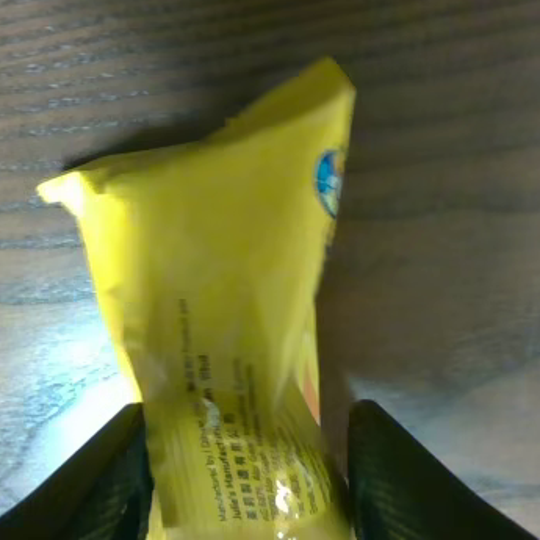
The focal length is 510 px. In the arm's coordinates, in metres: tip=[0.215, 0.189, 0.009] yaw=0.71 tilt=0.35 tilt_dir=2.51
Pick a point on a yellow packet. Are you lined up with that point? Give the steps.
Yellow packet: pixel (205, 213)
Where the gripper would land: (242, 441)
Gap right in the image ~ -0.006 m
Gap up in the image ~ 0.042 m
Image right, in the arm's axes = (cos(yaw), sin(yaw)) = (cos(0.71), sin(0.71)) = (0.758, 0.652)
Image up, in the arm's axes = (-sin(yaw), cos(yaw)) = (-0.652, 0.758)
Move = gap right * image right + gap up * image up = -0.006 * (0.758, 0.652) + 0.042 * (-0.652, 0.758) = (-0.032, 0.028) m
Target = tip + move = (0.215, 0.189) + (-0.032, 0.028) = (0.183, 0.217) m
Length of the move = sqrt((-0.032)**2 + 0.028**2) = 0.043 m
Lined up (within 0.02 m)? 0.043 >= 0.02, so no
